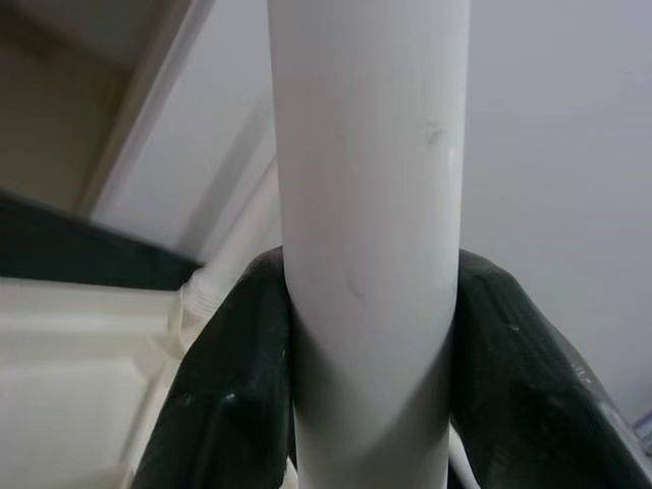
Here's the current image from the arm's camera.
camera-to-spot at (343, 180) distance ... 2.4 in
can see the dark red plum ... nope
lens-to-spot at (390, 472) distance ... 2.8 in
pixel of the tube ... (367, 204)
